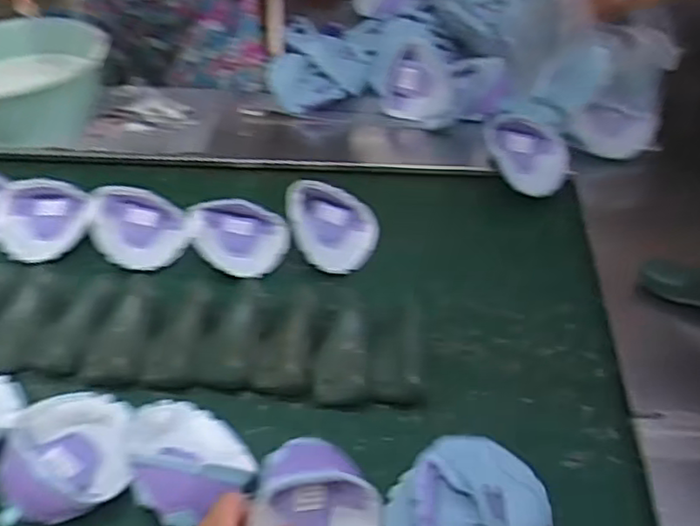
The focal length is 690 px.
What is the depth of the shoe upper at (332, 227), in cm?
100.0
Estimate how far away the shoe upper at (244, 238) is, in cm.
98.9
